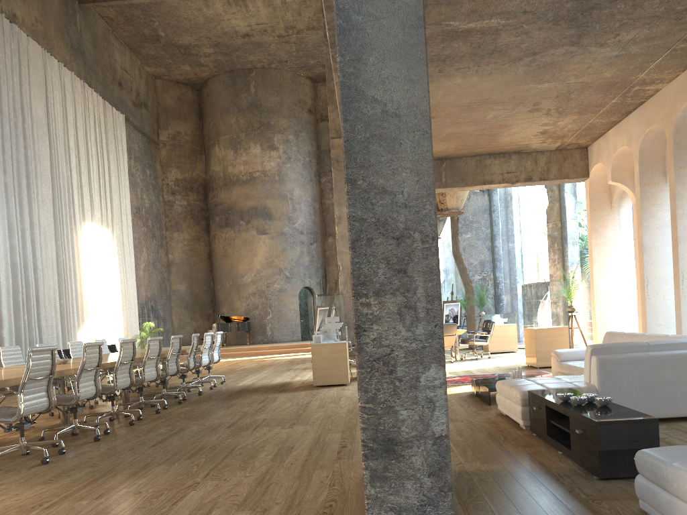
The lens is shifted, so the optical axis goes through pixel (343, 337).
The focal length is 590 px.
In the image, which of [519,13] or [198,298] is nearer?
[519,13]

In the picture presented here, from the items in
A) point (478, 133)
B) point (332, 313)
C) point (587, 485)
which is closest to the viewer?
point (587, 485)

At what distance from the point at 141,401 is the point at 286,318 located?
1642cm

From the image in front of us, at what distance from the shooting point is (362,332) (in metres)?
2.96

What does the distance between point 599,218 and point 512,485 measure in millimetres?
8238

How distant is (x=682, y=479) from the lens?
2.50 metres

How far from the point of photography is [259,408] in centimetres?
772

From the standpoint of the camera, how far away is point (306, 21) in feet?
67.4

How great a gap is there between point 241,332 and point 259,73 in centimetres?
1057

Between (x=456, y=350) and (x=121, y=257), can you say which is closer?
(x=456, y=350)

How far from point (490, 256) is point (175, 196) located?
14186 mm

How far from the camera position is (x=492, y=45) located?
6166mm

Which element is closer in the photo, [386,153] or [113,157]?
[386,153]

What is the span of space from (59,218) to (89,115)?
164 inches

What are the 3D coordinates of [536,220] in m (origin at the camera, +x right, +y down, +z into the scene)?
(5.88, -3.57, 17.98)

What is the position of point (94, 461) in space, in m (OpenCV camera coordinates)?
(-2.17, 1.08, 5.12)

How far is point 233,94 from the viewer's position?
24.1 meters

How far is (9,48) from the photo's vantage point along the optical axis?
45.5 ft

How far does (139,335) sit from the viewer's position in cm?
2108

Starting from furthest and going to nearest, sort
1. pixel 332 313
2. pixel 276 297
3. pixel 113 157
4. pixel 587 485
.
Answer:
pixel 332 313 > pixel 276 297 > pixel 113 157 > pixel 587 485

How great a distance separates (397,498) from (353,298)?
103 cm

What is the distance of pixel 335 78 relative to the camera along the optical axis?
6746 mm

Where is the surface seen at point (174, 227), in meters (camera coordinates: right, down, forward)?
(-7.09, -4.59, 24.69)
